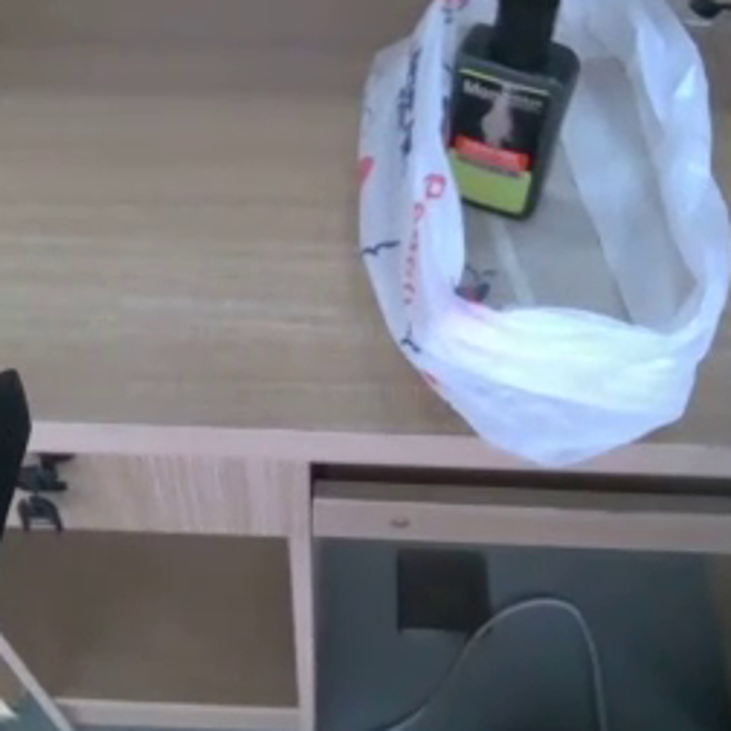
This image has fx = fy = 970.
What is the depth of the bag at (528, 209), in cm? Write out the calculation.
Physical size ≈ 18.2 cm
Edge pixels: (359, 237), (712, 180)
Size in pixels = sqrt((712 - 359)^2 + (237 - 180)^2) = 358 px
Depth = focal length * physical size / size in pixels = 970 * 18.2 / 358 = 49.3 cm
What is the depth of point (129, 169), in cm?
57.9
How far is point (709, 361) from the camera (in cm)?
49.6
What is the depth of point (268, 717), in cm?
100.1
